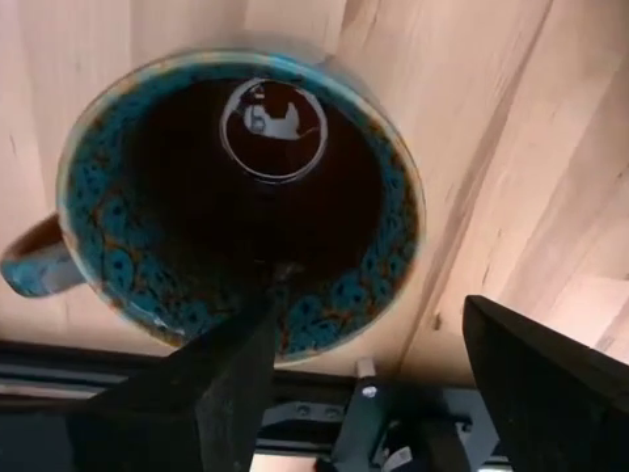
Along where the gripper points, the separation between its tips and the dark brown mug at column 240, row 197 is eleven centimetres.
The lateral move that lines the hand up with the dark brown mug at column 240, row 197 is six centimetres left.
